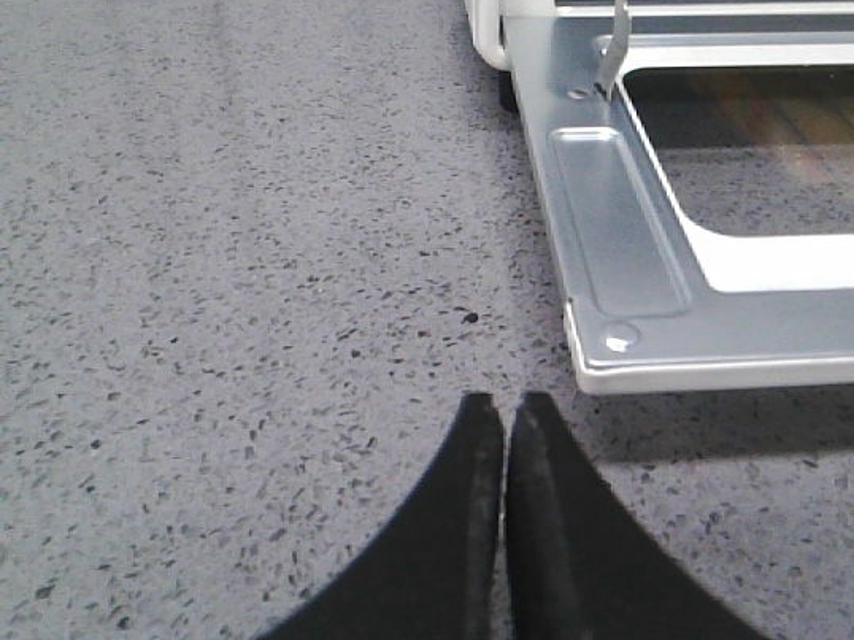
1. what depth is the oven at <764, 67> at
Roughly is fine. Tell me briefly.
0.25 meters, roughly.
2. Which side of the fingers is the oven at <764, 67> on, and how far over? Roughly is fine. Tell me briefly.
For the oven at <764, 67>: 0.08 meters right.
3. How far above or below the gripper's pointing line is the oven at <764, 67> in the wrist camera image? Roughly is fine. Tell me briefly.
Target offset 0.03 meters up.
